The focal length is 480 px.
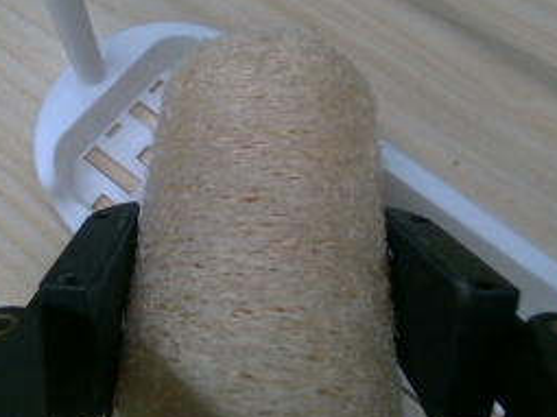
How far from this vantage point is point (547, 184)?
14.5cm

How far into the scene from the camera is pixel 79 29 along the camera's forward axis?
96mm

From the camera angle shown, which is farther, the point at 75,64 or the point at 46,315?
the point at 75,64

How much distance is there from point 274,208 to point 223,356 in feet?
0.067

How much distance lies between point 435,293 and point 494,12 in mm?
123

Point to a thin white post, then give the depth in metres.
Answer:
[60,7], 0.088 metres

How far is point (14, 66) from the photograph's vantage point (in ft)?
0.424

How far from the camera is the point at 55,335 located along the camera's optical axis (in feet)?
0.206

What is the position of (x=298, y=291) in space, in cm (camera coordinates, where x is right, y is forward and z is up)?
(0.2, 6.1, -1.0)

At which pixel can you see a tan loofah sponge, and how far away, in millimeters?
(258, 193), 66 millimeters

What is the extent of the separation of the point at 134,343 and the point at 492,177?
0.374 feet

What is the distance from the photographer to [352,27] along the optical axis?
0.497ft

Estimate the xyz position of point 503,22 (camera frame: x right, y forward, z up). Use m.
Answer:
(0.070, 0.160, 0.059)

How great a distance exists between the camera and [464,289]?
0.070 meters

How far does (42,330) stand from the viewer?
0.204 ft

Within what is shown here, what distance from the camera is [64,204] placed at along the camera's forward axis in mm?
114

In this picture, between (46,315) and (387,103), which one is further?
(387,103)

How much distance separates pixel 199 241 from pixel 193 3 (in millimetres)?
107

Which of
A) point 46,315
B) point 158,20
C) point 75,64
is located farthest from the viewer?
point 158,20
